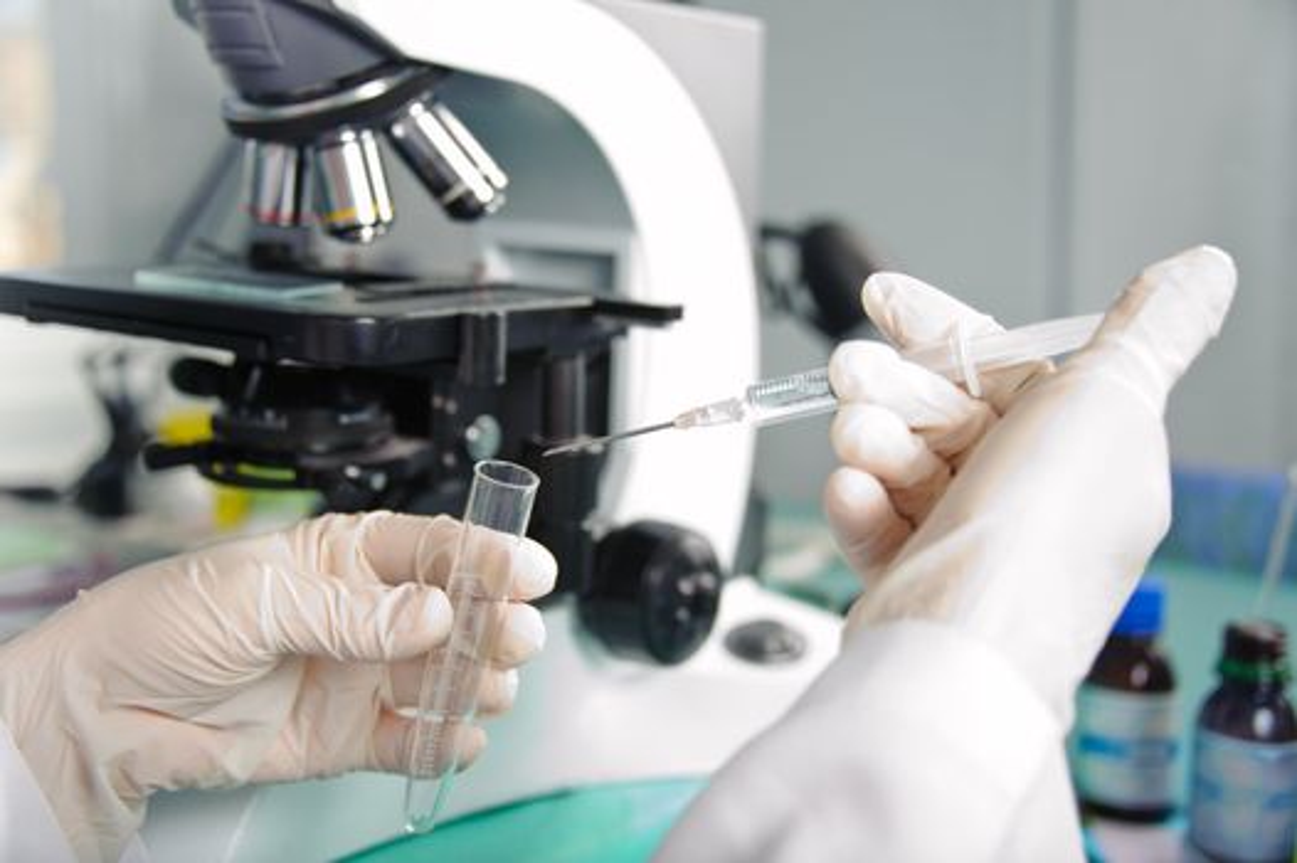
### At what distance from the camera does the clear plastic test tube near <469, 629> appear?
roughly 22 inches

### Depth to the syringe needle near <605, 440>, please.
roughly 22 inches

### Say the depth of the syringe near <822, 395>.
roughly 21 inches

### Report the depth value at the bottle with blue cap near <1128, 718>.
roughly 28 inches

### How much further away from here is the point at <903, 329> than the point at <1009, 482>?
roughly 3 inches

